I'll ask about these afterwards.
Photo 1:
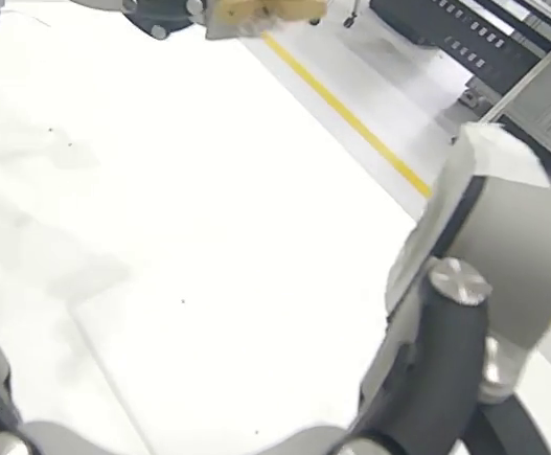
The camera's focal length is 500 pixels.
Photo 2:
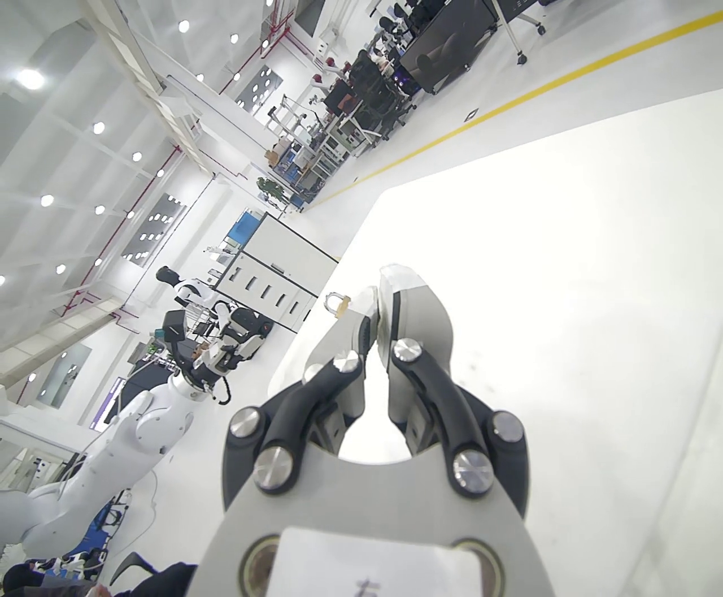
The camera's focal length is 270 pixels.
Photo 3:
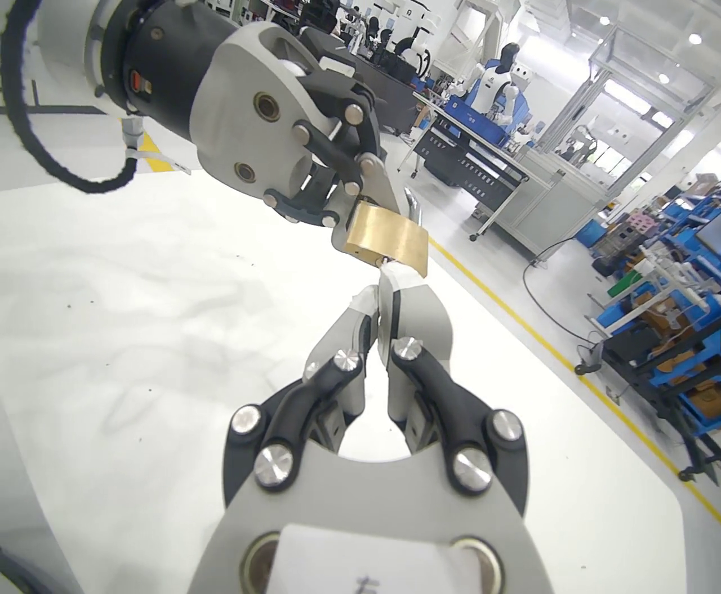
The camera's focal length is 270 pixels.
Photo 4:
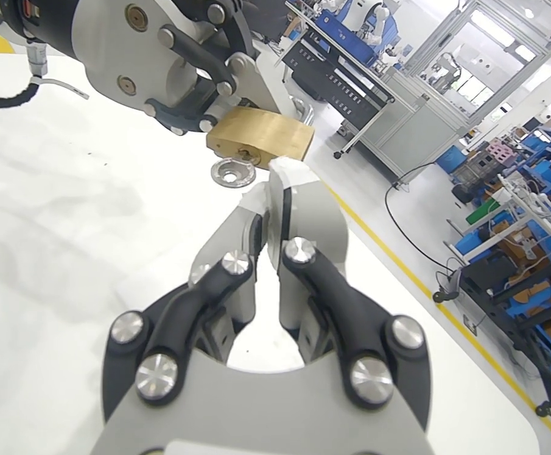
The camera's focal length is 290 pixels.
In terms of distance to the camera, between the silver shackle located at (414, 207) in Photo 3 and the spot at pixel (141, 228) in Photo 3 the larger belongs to the spot at pixel (141, 228) in Photo 3.
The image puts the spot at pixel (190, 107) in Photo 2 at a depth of 4.44 meters.
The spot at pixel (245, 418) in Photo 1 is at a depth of 0.37 meters.
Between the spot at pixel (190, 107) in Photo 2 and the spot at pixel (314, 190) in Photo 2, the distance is 2.82 meters.
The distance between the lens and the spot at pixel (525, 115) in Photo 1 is 3.14 meters.
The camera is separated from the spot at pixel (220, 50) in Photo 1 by 0.68 meters.
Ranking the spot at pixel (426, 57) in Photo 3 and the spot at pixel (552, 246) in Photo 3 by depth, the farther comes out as the spot at pixel (426, 57) in Photo 3.
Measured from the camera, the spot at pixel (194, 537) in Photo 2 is 2.03 meters away.
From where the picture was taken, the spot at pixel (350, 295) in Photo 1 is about 0.50 meters away.
